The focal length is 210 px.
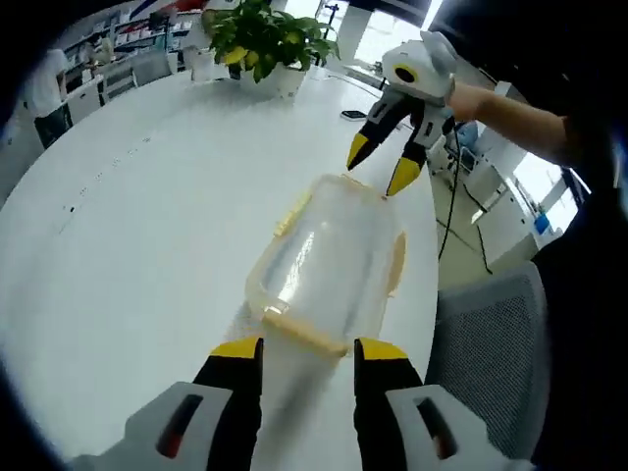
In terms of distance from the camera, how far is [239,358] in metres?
0.079

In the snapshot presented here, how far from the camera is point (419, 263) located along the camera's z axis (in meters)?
0.305

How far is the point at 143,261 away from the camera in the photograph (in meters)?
0.182

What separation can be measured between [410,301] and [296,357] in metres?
0.174

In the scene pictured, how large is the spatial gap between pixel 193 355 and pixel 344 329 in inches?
6.30

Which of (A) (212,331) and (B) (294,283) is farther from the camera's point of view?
(B) (294,283)

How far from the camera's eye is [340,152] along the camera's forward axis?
16.32 inches

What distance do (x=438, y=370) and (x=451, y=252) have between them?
6.364 ft

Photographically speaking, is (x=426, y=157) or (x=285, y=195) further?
(x=285, y=195)

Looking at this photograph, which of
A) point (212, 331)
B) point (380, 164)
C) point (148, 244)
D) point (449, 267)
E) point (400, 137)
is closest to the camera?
point (212, 331)

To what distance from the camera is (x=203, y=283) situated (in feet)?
0.641

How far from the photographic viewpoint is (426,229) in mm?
362

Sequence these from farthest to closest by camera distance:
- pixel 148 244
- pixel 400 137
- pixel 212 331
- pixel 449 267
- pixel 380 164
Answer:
pixel 449 267, pixel 400 137, pixel 380 164, pixel 148 244, pixel 212 331

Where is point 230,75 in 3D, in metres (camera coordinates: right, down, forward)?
(-0.311, -0.649, 0.562)

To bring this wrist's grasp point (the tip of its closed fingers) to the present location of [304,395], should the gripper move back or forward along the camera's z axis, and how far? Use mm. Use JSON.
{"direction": "forward", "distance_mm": 38}

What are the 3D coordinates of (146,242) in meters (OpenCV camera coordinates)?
(-0.198, 0.000, 0.194)

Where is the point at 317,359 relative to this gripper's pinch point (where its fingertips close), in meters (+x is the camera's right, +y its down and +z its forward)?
(0.009, 0.067, 0.063)

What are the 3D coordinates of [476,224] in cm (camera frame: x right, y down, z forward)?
(242.9, -27.9, 233.2)

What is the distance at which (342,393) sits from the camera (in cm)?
17.2

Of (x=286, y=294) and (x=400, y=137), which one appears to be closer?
(x=286, y=294)

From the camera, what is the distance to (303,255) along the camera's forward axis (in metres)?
0.250

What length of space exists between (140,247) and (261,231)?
0.158m

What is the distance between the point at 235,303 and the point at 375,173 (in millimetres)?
367

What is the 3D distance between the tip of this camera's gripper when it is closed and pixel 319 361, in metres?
0.093

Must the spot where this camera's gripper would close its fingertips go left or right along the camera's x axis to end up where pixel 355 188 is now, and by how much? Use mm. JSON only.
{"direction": "right", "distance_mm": 56}

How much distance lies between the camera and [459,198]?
2.539 metres

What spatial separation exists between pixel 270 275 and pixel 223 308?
0.064 m
